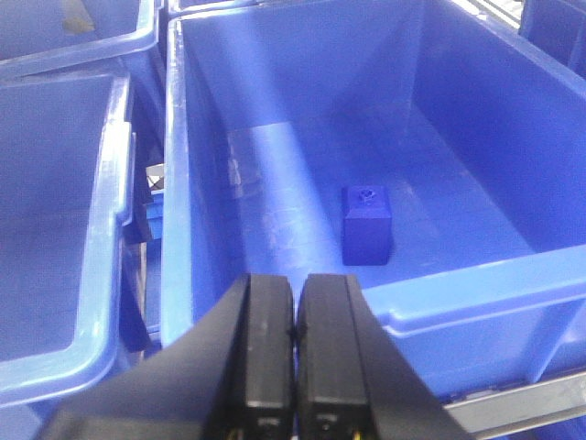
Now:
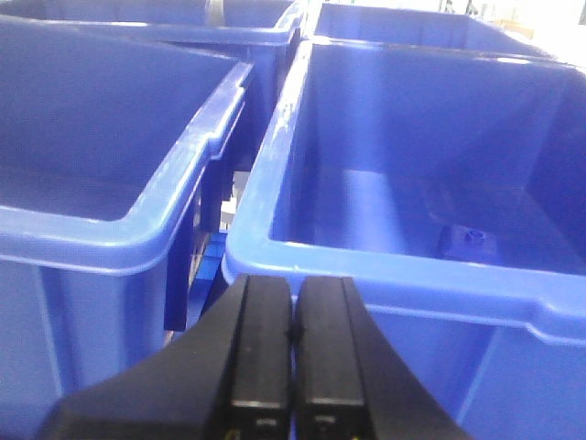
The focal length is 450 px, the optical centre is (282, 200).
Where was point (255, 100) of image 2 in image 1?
[145, 102]
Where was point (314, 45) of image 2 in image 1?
[183, 21]
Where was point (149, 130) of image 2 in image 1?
[51, 162]
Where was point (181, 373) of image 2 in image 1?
on the gripper
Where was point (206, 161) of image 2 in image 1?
[120, 232]
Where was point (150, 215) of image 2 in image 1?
[93, 330]
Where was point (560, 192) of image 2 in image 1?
[438, 104]
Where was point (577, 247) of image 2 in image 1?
[457, 153]
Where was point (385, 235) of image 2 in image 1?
[300, 190]
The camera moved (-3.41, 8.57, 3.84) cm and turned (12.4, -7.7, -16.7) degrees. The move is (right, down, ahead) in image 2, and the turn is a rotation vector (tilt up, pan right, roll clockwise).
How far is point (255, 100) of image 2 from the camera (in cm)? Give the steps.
Match in image 1: (145, 102)
Lens distortion: small
With the camera's turn undone = (145, 102) rotated by (-12.4, 7.7, 16.7) degrees = (229, 176)
Parallax in y = 176 - 100 = 76 px
Pixels from centre = 176 - 200 = -24 px
Depth = (focal length * move down - pixels from centre * move ahead) / parallax = (450 * 8.57 - (-24) * 3.84) / 76 = (3856.5 - (-92.16)) / 76 = 3948.66 / 76 = 52.0 cm
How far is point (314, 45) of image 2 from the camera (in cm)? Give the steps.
Match in image 1: (183, 21)
Lens distortion: small
With the camera's turn undone = (183, 21) rotated by (-12.4, 7.7, 16.7) degrees = (286, 116)
Parallax in y = 116 - 45 = 71 px
Pixels from centre = 116 - 200 = -84 px
Depth = (focal length * move down - pixels from centre * move ahead) / parallax = (450 * 8.57 - (-84) * 3.84) / 71 = (3856.5 - (-322.56)) / 71 = 4179.06 / 71 = 58.9 cm
